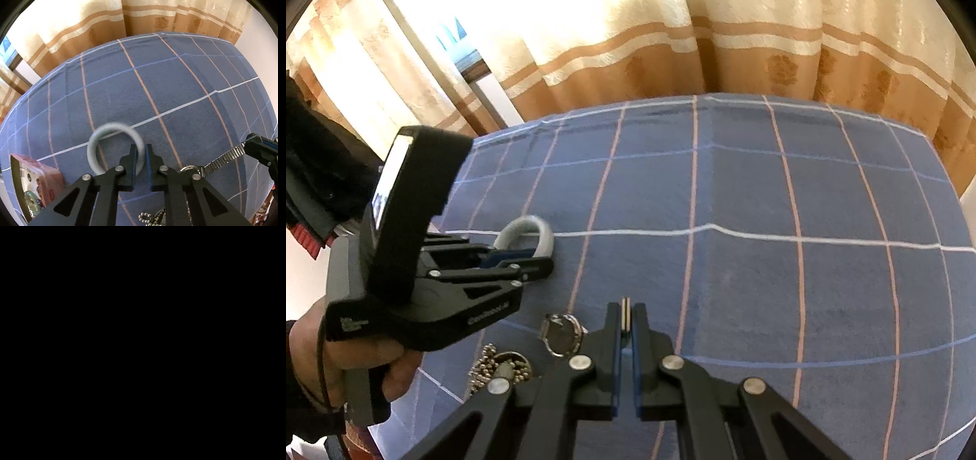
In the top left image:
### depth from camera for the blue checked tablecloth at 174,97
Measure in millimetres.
145 mm.

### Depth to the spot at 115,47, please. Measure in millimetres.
179 mm.

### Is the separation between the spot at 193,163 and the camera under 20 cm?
Yep.

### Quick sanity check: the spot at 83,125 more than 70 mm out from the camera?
Yep.

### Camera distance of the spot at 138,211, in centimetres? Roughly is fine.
10 cm.

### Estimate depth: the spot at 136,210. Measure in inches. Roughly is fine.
4 in.

